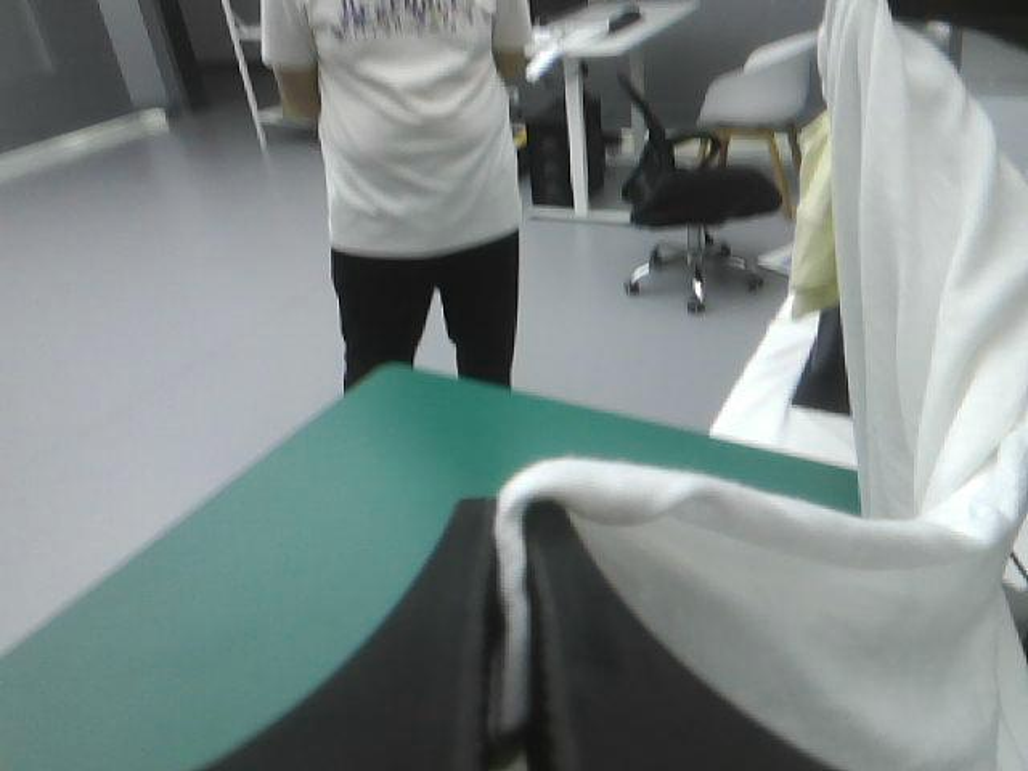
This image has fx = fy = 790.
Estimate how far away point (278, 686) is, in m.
0.73
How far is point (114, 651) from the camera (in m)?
0.79
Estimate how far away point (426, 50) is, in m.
1.35
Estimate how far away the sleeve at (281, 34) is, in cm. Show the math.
True span ≈ 8.5 cm
Endpoints: (262, 34), (312, 34)
Span in pixels = 312 − 262 = 50 px
Depth = focal length × true span / span in pixels = 790 × 8.5 / 50 = 134.3 cm
